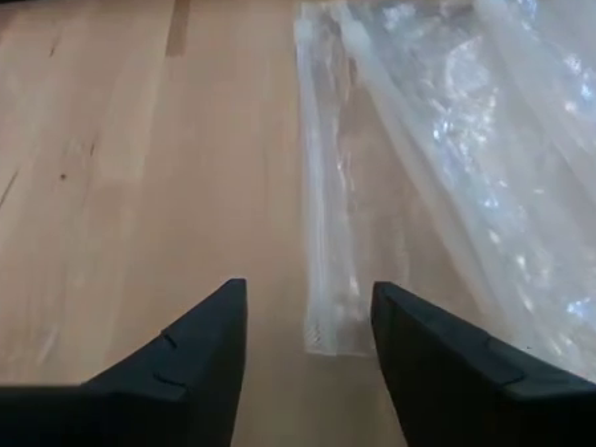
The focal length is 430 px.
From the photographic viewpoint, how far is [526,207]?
0.128 metres

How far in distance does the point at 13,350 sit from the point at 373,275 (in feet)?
0.335

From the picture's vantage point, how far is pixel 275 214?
0.443 feet

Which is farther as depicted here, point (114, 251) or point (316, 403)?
point (114, 251)

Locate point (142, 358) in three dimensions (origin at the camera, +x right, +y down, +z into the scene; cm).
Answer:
(-2.4, 2.1, 6.4)

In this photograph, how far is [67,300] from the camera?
0.123 meters

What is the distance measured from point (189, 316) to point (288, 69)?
5.07 inches

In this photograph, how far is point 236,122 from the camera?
0.533ft

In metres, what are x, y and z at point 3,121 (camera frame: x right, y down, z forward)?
(-0.123, -0.043, 0.173)

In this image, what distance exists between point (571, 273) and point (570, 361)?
2.4 centimetres

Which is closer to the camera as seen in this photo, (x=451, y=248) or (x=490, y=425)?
(x=490, y=425)

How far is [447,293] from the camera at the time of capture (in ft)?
0.376

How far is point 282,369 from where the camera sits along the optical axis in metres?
0.106

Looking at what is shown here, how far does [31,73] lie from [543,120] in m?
0.213

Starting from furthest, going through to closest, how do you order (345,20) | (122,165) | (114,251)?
(345,20) > (122,165) > (114,251)

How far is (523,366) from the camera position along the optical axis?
66 millimetres

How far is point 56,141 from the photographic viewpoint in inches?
6.43

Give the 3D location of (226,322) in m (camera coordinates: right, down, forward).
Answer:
(-0.013, 0.018, 0.079)

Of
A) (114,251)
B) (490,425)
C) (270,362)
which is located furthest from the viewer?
(114,251)

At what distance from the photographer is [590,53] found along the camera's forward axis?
0.549 ft

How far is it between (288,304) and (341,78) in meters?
0.097

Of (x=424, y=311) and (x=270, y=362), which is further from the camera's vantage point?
(x=270, y=362)

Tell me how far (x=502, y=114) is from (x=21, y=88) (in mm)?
198
